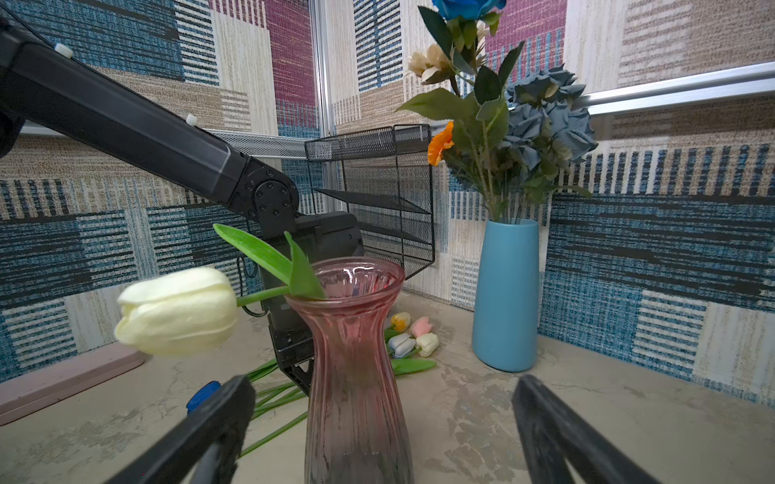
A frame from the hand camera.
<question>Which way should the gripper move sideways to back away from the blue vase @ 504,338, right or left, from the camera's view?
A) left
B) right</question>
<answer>A)</answer>
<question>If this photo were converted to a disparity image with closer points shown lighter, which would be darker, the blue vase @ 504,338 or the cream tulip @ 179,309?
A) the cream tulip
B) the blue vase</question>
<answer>B)</answer>
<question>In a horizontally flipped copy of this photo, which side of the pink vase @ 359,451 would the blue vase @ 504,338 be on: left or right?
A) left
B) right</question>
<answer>A)</answer>
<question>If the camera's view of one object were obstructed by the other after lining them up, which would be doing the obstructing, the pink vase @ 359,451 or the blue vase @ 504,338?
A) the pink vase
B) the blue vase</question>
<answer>A)</answer>
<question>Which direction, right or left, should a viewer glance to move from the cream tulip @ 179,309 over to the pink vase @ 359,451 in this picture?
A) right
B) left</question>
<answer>A)</answer>
